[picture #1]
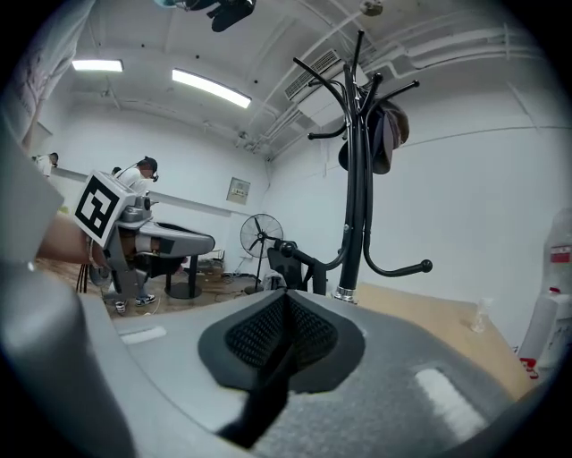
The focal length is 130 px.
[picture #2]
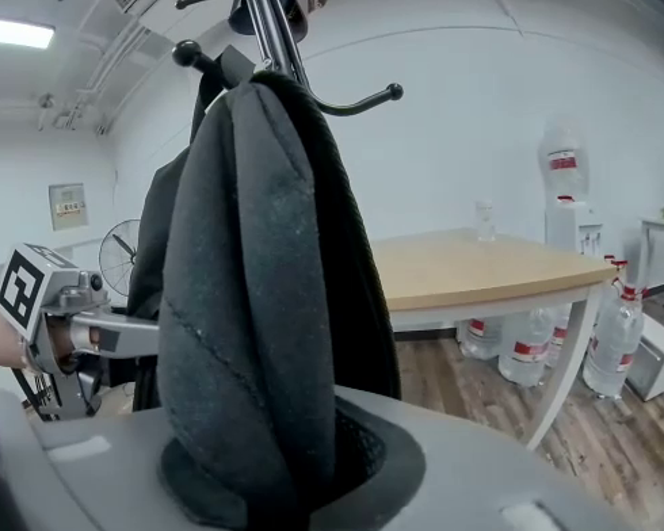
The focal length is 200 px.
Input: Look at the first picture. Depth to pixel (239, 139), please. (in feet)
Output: 7.9 feet
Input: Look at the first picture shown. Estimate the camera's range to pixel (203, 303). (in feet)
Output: 4.5 feet
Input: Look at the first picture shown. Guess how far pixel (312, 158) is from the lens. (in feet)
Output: 6.7 feet
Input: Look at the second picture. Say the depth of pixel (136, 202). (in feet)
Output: 5.3 feet
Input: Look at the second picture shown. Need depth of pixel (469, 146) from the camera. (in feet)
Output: 3.5 feet
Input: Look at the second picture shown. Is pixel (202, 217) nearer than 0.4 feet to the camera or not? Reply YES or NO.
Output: YES
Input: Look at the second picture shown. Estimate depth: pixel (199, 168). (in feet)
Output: 0.2 feet
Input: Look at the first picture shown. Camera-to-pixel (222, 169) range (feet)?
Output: 8.2 feet
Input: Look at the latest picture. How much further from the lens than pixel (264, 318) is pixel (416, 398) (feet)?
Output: 2.8 feet
